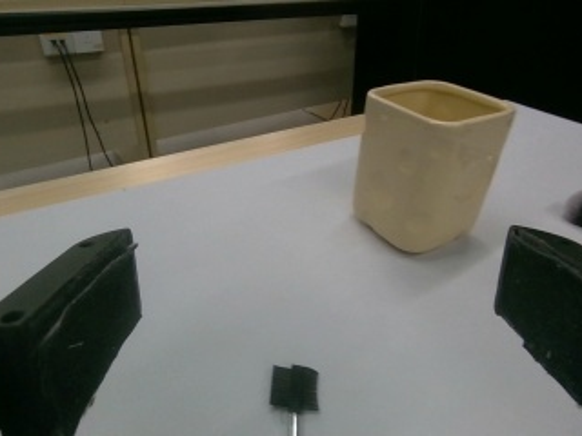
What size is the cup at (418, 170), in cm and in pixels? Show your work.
Real span: about 13.3 cm
Edges: (394, 245), (447, 84)
Span in the image = sqrt((447 - 394)^2 + (245 - 84)^2) = 169 px
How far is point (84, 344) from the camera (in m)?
0.07
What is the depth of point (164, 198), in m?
0.36
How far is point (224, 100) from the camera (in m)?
1.60
